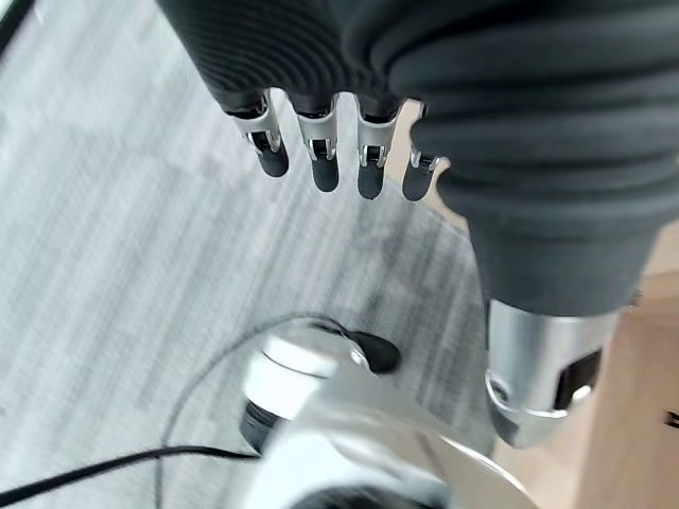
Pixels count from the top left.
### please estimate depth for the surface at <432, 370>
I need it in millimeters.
Approx. 583 millimeters

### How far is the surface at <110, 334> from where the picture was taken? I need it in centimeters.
Approx. 57.0 centimeters

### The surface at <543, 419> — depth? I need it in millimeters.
Approx. 80 millimeters

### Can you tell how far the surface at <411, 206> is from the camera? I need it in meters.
Approx. 0.631 meters

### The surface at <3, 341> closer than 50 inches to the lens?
Yes

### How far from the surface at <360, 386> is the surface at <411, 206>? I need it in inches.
Approx. 19.3 inches

